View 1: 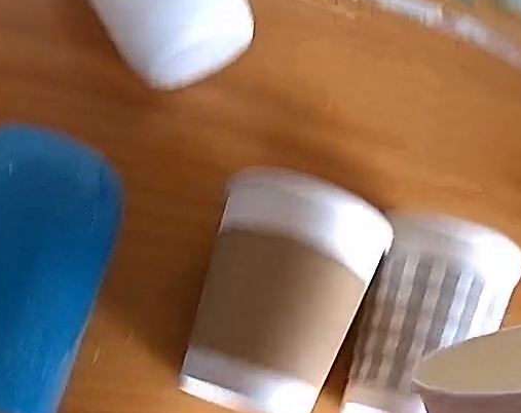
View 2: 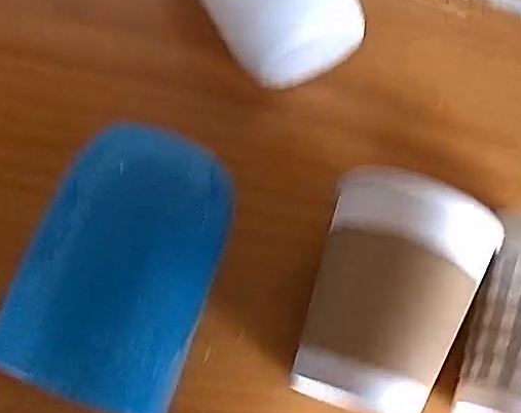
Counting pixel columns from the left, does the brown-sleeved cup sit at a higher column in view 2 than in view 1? yes
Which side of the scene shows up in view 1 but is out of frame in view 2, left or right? right
